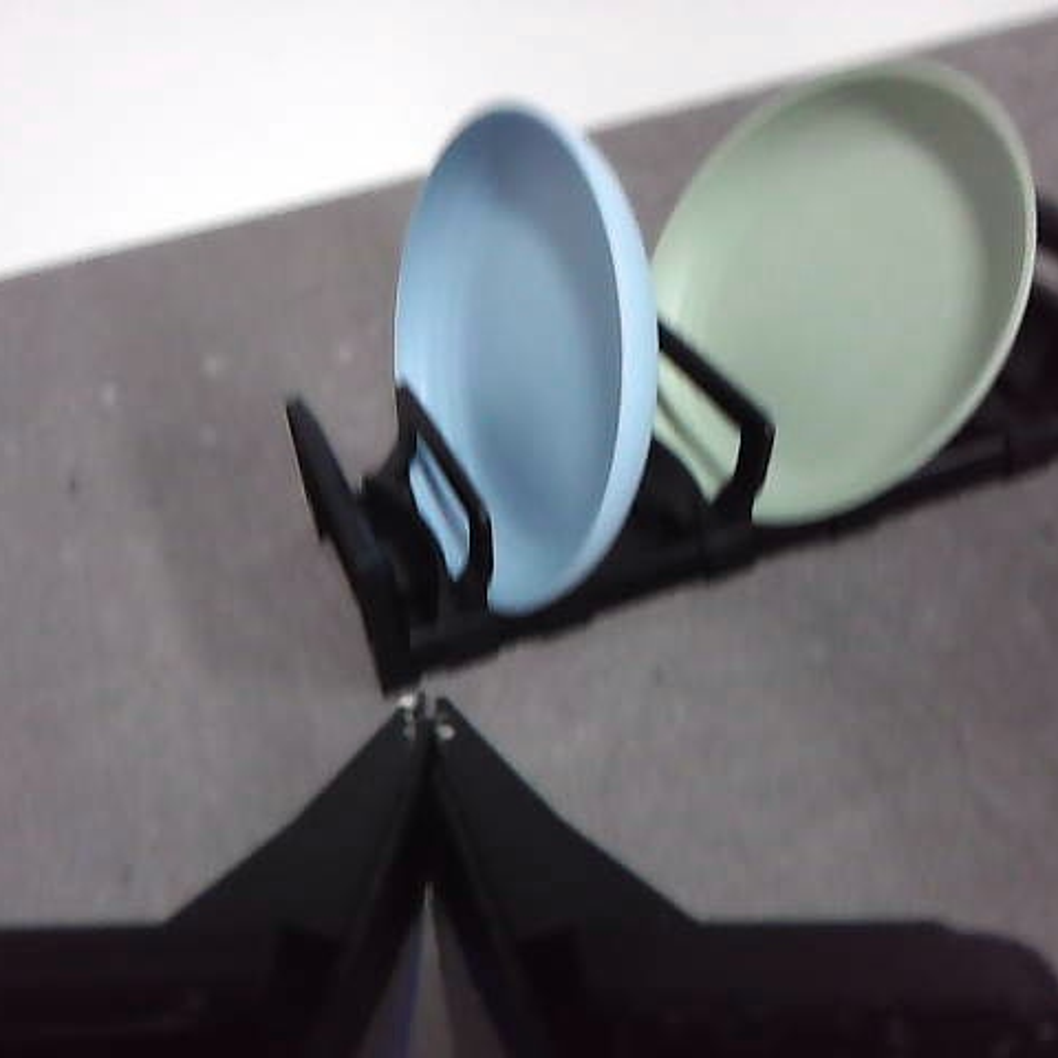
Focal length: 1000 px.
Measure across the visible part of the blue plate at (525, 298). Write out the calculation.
Real span ≈ 18.4 cm
Opposite edges: (526, 109), (526, 611)
Span in pixels = 611 - 109 = 502 px
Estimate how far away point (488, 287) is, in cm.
44.4
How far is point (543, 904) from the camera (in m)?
0.08
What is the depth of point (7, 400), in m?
0.61
